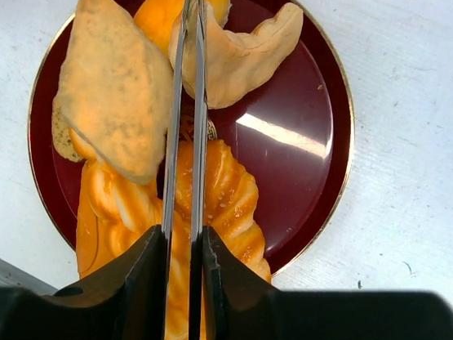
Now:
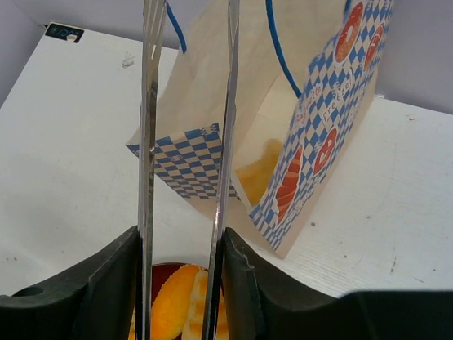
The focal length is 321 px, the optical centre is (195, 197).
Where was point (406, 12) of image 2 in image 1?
out of view
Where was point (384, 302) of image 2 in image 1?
on the gripper
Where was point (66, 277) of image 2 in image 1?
on the gripper
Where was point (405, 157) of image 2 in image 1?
out of view
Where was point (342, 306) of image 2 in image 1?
on the gripper
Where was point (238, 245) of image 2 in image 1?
on the gripper
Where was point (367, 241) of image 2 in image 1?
out of view
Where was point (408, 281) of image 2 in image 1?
out of view
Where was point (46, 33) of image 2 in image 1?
out of view
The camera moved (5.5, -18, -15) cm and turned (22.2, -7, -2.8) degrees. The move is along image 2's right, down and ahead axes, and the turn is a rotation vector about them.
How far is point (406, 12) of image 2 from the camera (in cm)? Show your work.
Match in image 1: out of view, so can't triangulate
Depth: about 34.4 cm
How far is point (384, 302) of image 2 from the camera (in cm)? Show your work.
Match in image 1: it moves with the camera, so can't triangulate
Depth: about 3.3 cm
